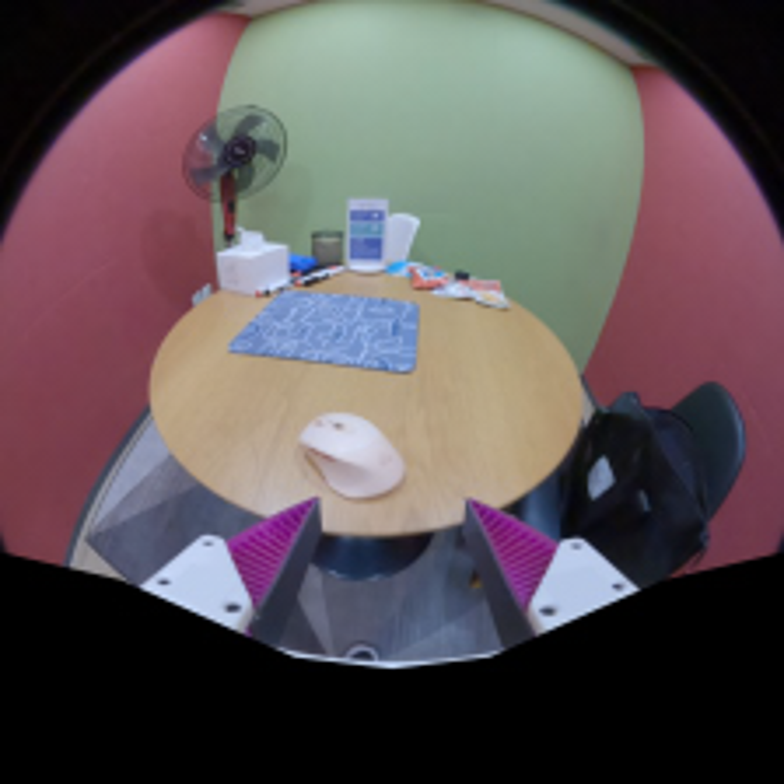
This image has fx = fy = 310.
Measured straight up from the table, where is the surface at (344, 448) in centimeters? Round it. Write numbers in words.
four centimetres
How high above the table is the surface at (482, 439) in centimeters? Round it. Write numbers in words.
zero centimetres
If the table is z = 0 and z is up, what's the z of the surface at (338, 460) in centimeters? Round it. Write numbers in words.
four centimetres
